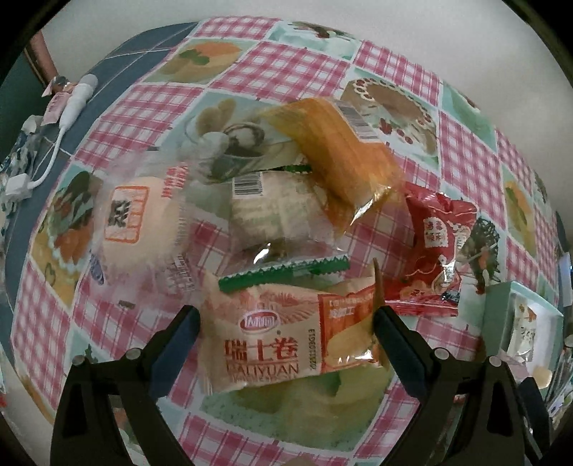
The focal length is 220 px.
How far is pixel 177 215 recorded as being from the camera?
0.332 ft

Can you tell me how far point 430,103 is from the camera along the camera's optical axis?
0.610 ft

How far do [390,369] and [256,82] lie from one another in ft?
0.891

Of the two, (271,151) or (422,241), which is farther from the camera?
(271,151)

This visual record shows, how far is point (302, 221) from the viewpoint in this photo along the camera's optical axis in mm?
112

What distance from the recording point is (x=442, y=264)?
0.319ft

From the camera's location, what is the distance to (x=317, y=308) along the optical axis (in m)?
0.094

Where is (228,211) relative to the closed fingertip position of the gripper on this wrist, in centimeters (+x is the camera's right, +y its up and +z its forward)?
(-3.7, 5.7, 0.8)

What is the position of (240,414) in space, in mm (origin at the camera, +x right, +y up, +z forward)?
(-28, -105, 106)

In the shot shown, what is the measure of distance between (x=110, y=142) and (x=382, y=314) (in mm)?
265

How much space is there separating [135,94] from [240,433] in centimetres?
34.2

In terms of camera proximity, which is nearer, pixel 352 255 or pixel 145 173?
pixel 145 173

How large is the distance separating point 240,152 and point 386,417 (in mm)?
222

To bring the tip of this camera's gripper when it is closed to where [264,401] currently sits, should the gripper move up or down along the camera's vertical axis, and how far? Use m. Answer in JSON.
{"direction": "down", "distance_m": 0.059}

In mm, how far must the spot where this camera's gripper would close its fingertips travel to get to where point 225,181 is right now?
90

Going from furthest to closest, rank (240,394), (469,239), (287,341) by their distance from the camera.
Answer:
(469,239) → (240,394) → (287,341)

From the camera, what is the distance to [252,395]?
0.110 metres

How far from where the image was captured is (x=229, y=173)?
146 mm

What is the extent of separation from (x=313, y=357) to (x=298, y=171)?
0.351 ft

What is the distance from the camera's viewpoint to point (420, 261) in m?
0.111

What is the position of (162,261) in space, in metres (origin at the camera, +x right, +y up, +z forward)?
(-0.063, -0.008, 0.100)

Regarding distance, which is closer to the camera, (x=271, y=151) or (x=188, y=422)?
(x=188, y=422)

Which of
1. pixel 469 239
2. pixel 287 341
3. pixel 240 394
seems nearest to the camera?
pixel 287 341

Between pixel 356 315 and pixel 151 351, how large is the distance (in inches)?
3.50

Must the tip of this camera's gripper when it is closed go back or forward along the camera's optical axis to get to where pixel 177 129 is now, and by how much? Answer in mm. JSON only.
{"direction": "forward", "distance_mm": 24}

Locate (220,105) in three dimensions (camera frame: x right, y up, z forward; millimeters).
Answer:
(-59, 128, 164)

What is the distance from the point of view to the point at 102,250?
84 mm
